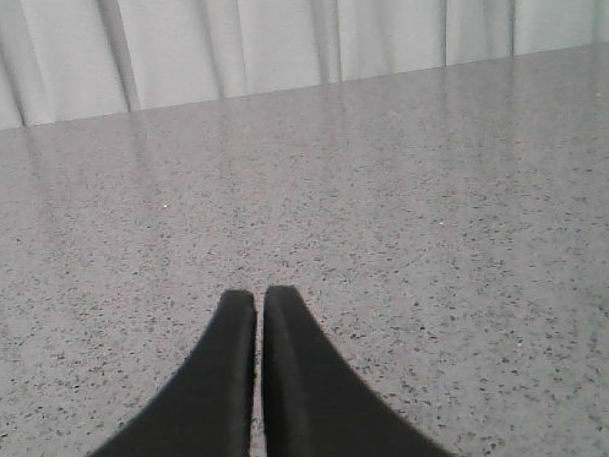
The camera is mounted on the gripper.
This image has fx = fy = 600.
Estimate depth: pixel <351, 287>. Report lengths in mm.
333 millimetres
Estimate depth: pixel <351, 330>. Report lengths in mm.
301 millimetres
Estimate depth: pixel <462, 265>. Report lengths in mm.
343 millimetres
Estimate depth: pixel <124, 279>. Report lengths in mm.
364 millimetres
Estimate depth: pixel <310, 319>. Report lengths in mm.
105 millimetres
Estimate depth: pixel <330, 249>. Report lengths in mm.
372 millimetres
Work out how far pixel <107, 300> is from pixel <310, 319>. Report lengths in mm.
266 millimetres
